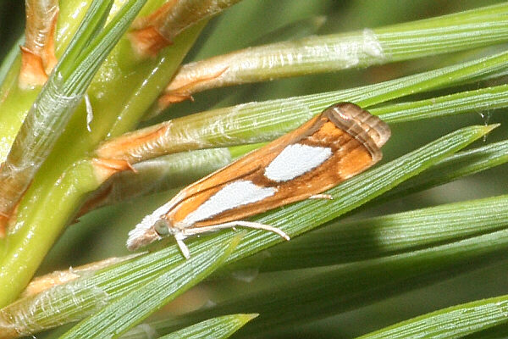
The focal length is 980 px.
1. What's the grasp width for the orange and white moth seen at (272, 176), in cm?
0.4
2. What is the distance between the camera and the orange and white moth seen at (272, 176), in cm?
4.0
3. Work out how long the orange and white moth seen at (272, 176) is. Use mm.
12
